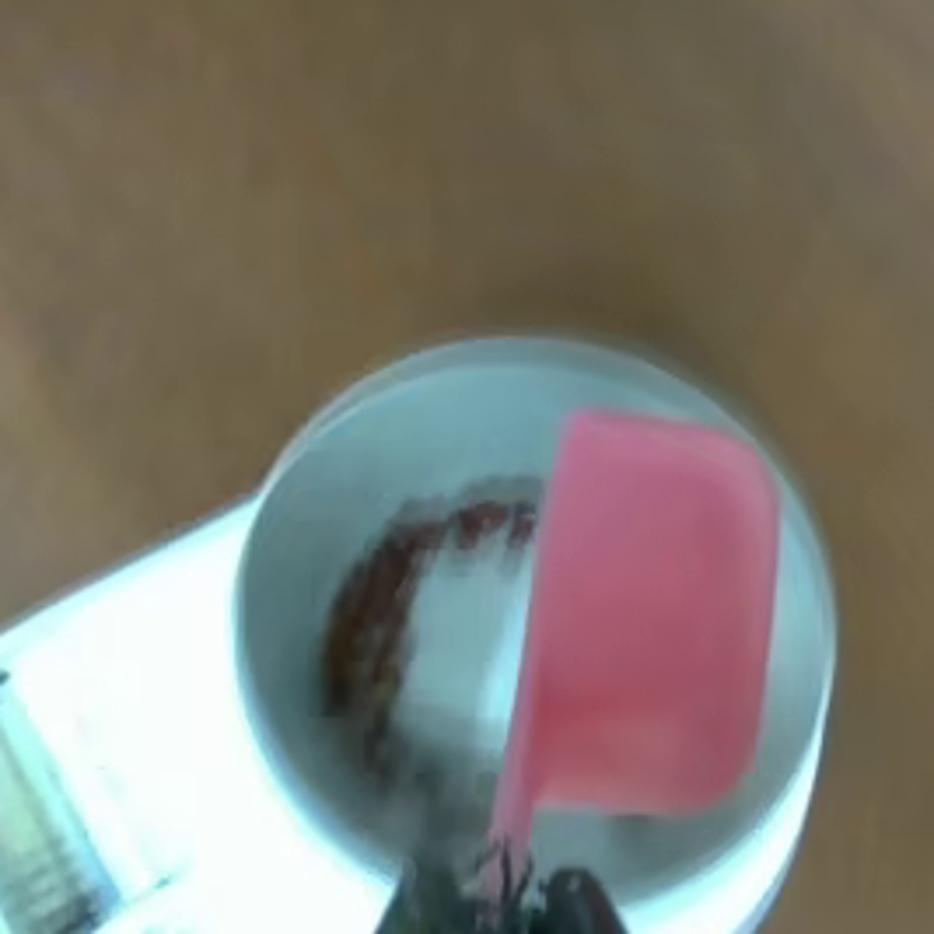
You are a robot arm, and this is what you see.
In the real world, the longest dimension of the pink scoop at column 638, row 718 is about 3.9 cm.
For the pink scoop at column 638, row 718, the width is 2.3 cm.
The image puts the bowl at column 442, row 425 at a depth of 26.1 cm.
